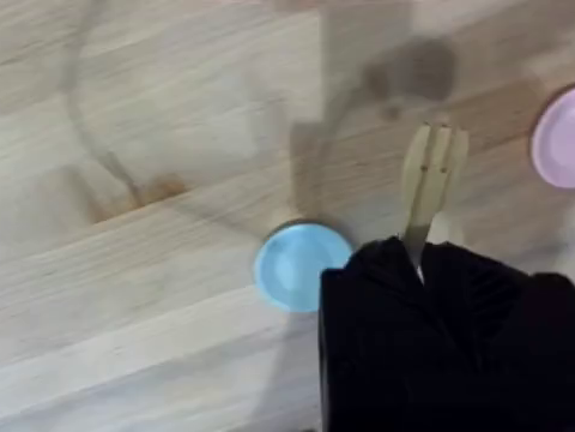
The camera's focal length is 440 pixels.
What's the camera depth reading for the small wooden fork located at (431, 179)? No need to be exact. Tell me briefly. Depth: 184 mm.
What's the depth of pixel (521, 53) in this frame? No need to be exact. Tell me briefly. About 305 mm from the camera.
Guess how far pixel (139, 245) is from the lens. No need to be exact. Answer in a sentence. It's roughly 346 mm from the lens.
How far off is pixel (114, 166) from whoever took this picture? No need to be exact. Tell me briefly. Somewhere near 322 mm.
Is pixel (380, 163) in front of pixel (213, 347), as seen from the camera? True or false? True.
